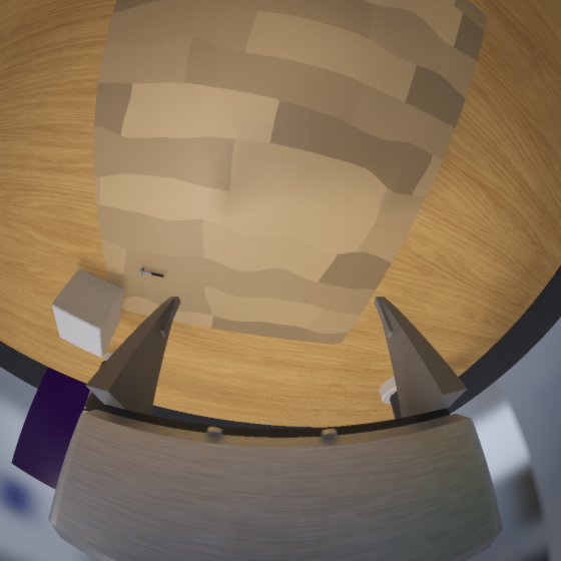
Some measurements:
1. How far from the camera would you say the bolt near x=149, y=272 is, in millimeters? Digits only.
200
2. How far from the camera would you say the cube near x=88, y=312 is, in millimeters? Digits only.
175
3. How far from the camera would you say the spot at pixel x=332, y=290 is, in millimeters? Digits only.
225
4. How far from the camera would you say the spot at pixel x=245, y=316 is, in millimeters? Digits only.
242
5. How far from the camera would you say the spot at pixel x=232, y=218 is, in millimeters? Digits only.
178
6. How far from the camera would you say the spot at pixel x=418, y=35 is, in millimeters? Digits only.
88
